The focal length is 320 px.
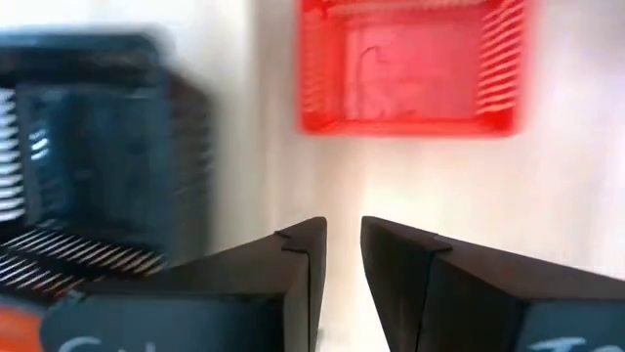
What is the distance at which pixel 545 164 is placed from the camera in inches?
9.73

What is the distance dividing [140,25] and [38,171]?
205 mm

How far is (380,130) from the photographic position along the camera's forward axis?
26.9cm

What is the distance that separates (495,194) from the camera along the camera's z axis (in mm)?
258

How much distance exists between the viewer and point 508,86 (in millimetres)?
243

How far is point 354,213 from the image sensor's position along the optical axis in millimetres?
286

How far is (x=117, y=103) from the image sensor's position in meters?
0.32

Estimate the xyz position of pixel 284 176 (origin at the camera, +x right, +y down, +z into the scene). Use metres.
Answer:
(-0.029, -0.003, 0.296)

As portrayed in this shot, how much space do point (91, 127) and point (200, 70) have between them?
14.1 centimetres

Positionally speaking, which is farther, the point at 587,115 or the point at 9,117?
the point at 9,117

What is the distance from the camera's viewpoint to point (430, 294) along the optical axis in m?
0.06

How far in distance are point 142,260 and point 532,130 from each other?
381mm

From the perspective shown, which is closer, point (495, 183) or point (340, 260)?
point (495, 183)

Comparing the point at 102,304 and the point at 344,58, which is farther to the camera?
the point at 344,58

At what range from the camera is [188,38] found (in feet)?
0.98

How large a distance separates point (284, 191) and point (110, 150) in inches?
7.65

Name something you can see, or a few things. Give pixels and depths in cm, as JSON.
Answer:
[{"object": "red basket", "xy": [408, 67], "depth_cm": 26.0}]

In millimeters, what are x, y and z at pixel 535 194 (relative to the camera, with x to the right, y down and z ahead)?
(177, 11, 251)
